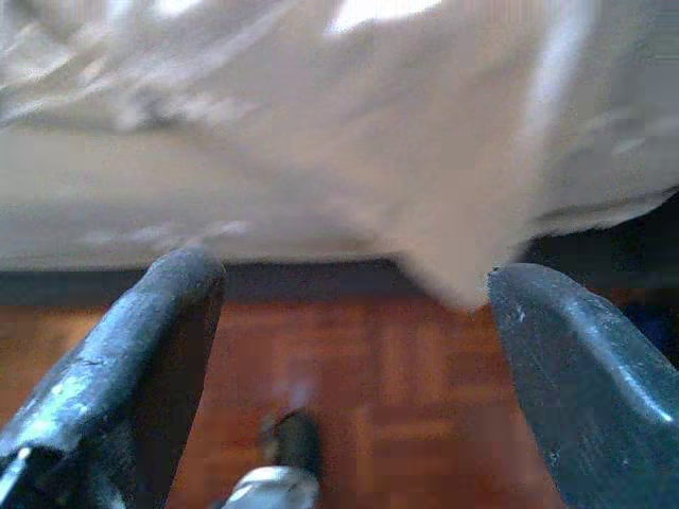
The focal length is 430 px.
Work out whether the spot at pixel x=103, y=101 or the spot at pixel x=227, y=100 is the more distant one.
The spot at pixel x=103, y=101
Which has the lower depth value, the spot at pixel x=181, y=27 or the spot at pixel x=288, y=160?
The spot at pixel x=181, y=27
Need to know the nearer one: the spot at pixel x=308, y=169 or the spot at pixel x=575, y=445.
The spot at pixel x=575, y=445
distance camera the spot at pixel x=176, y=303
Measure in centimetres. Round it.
7 cm
